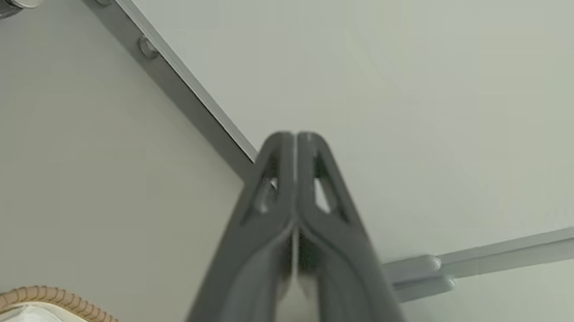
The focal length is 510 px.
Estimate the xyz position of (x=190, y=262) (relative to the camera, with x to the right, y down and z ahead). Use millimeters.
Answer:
(-136, 143, 723)

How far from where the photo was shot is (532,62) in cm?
61.5

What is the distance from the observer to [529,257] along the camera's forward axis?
0.873 m

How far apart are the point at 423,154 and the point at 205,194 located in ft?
1.108

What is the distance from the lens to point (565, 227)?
80.9 centimetres

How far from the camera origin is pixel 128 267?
632 millimetres

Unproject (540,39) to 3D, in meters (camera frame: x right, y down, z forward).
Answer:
(0.304, -0.146, 0.591)

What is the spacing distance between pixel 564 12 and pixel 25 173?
634 mm

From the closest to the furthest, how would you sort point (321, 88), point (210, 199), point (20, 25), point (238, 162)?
point (20, 25) < point (321, 88) < point (210, 199) < point (238, 162)

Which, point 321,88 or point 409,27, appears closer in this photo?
point 409,27

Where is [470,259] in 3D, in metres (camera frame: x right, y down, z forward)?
(0.327, 0.173, 0.907)

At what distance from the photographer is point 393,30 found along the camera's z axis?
2.016ft

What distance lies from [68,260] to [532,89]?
0.601 m

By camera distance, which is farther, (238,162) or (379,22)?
(238,162)

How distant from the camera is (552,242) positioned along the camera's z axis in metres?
0.843

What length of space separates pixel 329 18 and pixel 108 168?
1.126 ft

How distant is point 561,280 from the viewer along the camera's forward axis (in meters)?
0.897

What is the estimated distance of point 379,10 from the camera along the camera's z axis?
59.9cm

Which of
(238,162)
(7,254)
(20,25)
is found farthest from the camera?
(238,162)

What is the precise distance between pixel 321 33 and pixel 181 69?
0.213 meters

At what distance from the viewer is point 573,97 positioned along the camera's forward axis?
0.641 metres

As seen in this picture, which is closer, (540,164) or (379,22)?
(379,22)

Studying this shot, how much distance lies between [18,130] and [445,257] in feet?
2.343
